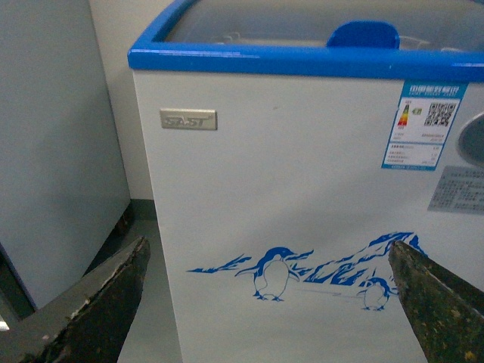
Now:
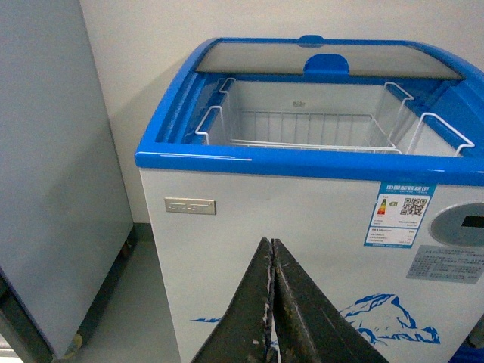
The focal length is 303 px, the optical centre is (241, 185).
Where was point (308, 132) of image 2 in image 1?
hidden
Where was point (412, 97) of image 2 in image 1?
hidden
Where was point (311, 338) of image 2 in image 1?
on the gripper
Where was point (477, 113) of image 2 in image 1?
hidden
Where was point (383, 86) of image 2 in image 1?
hidden
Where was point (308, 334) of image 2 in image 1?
on the gripper
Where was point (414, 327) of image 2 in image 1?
hidden
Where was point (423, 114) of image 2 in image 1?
hidden
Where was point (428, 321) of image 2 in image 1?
hidden
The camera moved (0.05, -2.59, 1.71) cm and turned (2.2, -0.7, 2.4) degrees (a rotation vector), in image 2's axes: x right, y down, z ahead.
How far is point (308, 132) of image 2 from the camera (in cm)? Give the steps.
Same point in image 1: hidden, so can't triangulate
Depth by eye ~ 87.5 cm
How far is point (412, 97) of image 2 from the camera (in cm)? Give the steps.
Same point in image 1: hidden, so can't triangulate
Depth by eye ~ 65.6 cm
